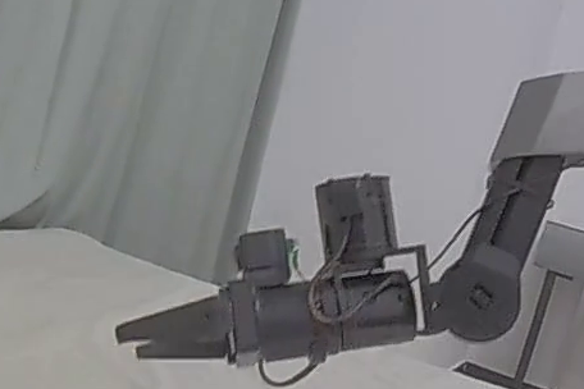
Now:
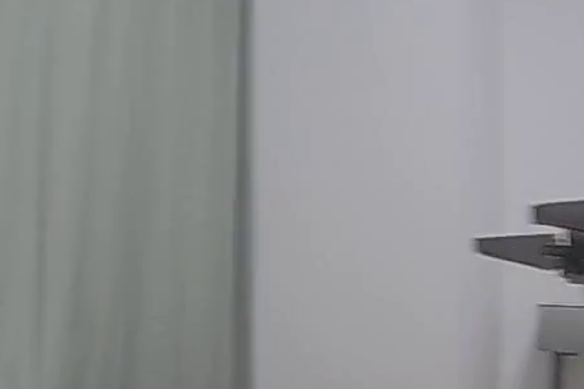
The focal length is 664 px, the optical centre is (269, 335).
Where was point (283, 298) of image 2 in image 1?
[297, 151]
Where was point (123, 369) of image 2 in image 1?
[123, 180]
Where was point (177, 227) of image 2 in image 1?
[209, 49]
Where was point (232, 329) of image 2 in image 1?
[238, 170]
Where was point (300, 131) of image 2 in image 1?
out of view
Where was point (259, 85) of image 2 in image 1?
out of view
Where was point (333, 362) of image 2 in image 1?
hidden
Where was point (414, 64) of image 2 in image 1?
out of view
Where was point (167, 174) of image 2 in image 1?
out of view
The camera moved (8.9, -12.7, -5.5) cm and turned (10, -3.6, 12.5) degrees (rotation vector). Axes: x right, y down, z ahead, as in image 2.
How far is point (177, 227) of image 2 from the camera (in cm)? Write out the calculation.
Match in image 1: (209, 49)
Lens distortion: too large to triangulate
Estimated depth ≈ 208.9 cm
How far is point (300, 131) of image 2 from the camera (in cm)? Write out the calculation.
Match in image 1: out of view, so can't triangulate
Estimated depth ≈ 228.8 cm
